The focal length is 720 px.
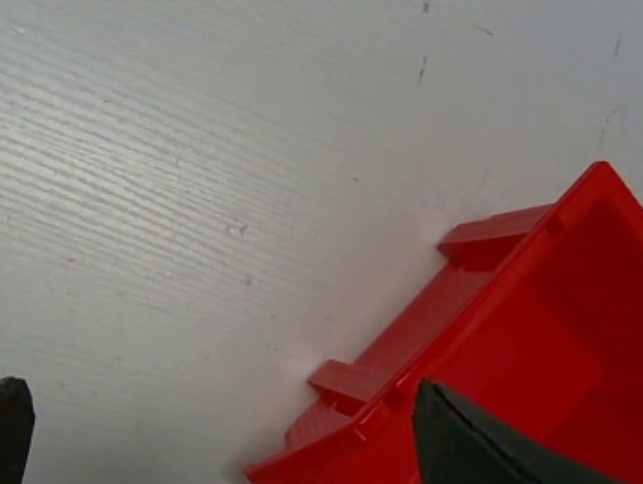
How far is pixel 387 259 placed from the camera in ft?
1.109

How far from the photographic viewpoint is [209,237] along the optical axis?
31.1 centimetres

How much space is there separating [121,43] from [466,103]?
0.530 feet

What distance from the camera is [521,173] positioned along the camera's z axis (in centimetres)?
36.4

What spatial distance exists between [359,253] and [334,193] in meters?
0.030

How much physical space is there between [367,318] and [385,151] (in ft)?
0.253

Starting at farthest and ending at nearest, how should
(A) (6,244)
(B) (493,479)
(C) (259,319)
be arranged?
(C) (259,319), (A) (6,244), (B) (493,479)

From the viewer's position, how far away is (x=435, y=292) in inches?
12.81

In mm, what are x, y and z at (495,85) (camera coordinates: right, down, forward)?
(82, -74, 362)

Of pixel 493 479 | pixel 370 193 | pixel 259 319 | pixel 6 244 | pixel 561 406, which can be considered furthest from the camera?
pixel 561 406

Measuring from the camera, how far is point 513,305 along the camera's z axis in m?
0.355

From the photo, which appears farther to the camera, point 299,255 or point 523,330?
point 523,330

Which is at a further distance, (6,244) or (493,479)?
(6,244)

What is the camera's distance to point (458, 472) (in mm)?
118

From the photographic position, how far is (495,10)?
14.34 inches

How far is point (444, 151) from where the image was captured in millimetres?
351

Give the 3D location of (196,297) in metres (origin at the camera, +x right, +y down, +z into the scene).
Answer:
(-0.054, 0.024, 0.307)

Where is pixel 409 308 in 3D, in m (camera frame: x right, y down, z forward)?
(0.040, 0.031, 0.333)

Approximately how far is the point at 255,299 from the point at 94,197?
0.082 meters

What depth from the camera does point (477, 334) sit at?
0.348 meters

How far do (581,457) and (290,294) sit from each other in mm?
155

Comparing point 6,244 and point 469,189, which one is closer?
point 6,244

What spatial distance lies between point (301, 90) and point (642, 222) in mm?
150
